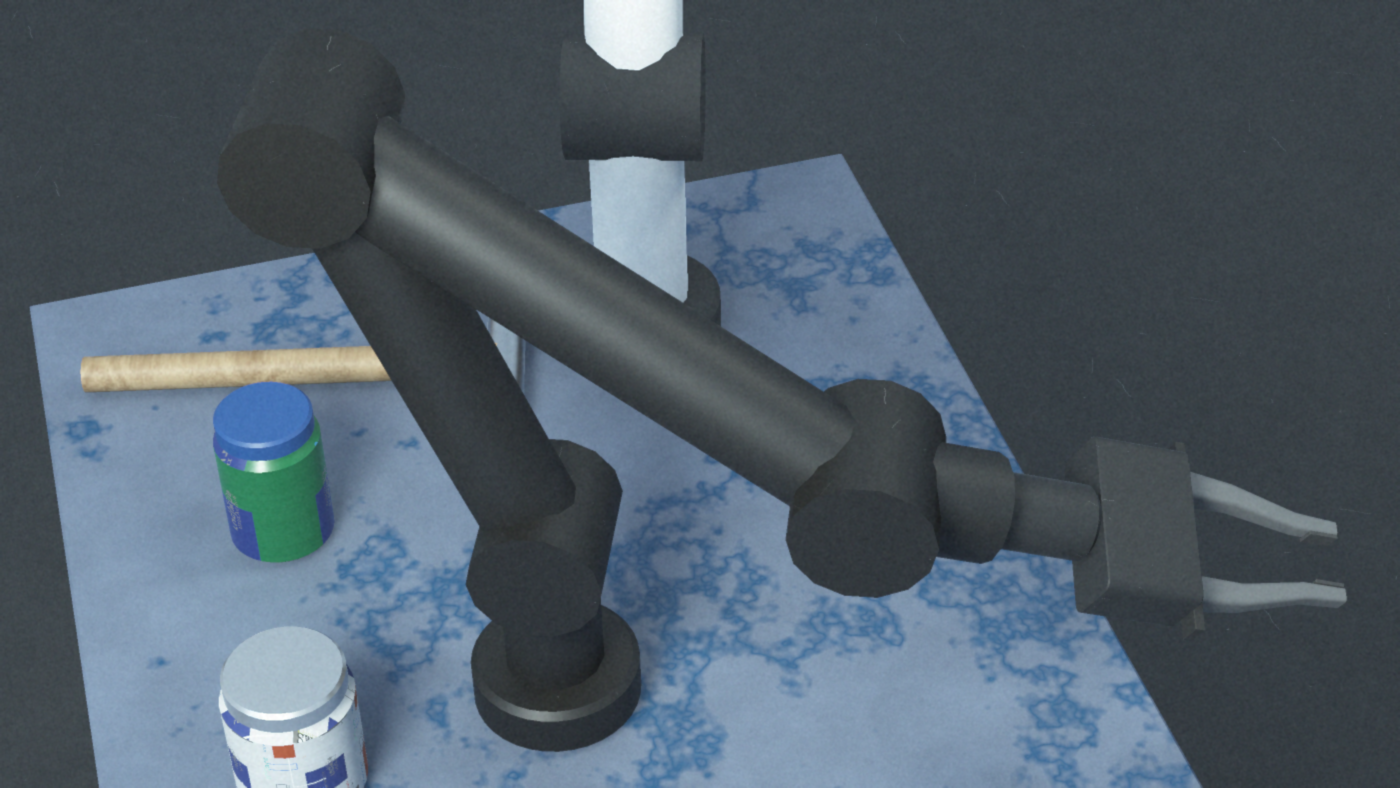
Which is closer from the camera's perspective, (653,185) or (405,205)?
(405,205)

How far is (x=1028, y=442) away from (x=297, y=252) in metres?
0.906

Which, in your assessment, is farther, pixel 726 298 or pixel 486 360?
pixel 726 298

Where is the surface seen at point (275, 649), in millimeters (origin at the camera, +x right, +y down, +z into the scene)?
(-242, 145, 1438)

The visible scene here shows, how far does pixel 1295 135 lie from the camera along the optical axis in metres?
3.150

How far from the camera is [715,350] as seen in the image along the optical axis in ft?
4.189

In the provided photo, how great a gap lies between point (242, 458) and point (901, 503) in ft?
1.614

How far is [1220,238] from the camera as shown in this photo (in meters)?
2.997

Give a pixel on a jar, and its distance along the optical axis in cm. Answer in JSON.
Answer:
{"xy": [272, 472], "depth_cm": 156.7}

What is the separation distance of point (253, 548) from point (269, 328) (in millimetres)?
240

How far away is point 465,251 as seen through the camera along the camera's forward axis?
126.1cm

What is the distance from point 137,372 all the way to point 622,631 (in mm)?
430

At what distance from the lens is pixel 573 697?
1489 mm

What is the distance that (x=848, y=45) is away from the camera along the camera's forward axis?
331.8 cm

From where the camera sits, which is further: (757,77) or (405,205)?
(757,77)

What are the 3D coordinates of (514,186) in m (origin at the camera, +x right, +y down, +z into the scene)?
(-0.228, -0.255, 3.098)

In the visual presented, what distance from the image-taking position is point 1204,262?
116.66 inches

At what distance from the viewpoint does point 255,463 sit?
5.139 ft
